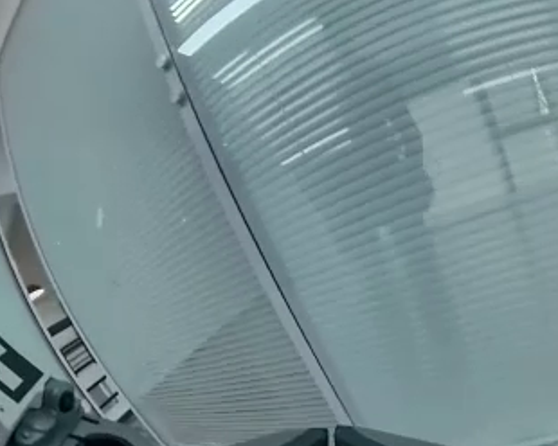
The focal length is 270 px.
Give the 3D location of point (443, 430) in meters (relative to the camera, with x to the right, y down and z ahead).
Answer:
(0.382, 0.482, 0.441)

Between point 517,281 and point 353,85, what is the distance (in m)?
0.428

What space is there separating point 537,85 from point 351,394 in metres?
0.707

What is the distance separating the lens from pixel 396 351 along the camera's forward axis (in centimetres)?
46.6

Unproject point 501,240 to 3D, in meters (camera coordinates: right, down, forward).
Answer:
(0.355, 0.009, 0.354)

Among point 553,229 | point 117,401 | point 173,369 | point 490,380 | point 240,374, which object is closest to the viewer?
point 553,229

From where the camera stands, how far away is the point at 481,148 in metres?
0.352

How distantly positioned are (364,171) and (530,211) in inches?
10.98

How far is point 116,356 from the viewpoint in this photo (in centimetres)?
98.4

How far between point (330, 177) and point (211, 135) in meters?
0.258

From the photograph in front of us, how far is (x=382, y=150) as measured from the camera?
1.390 ft

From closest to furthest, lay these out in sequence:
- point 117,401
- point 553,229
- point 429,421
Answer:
point 553,229, point 429,421, point 117,401

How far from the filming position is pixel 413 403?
18.44 inches

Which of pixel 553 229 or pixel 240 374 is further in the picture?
pixel 240 374

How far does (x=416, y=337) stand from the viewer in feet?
1.452

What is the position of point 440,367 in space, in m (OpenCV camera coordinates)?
(0.321, 0.282, 0.429)

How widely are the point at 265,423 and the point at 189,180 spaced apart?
711 millimetres

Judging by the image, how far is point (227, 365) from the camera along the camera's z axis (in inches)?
27.07

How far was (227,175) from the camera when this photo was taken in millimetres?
562

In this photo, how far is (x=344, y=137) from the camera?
0.448 metres

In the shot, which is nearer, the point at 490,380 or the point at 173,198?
the point at 490,380

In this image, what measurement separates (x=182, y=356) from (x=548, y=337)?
0.944m
